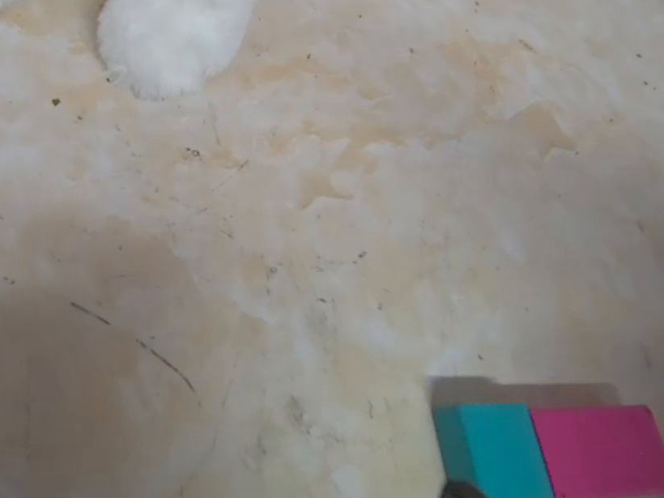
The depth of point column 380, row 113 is 26.8 cm.
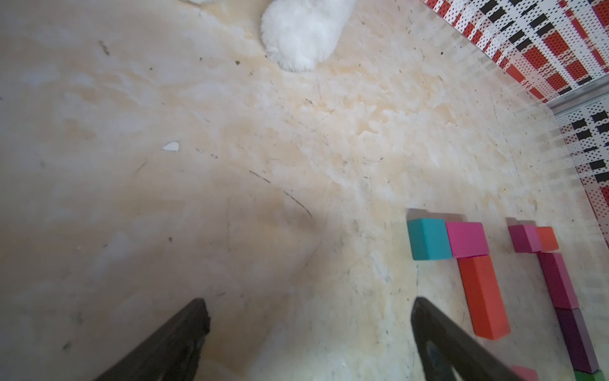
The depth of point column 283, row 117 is 15.1 cm.
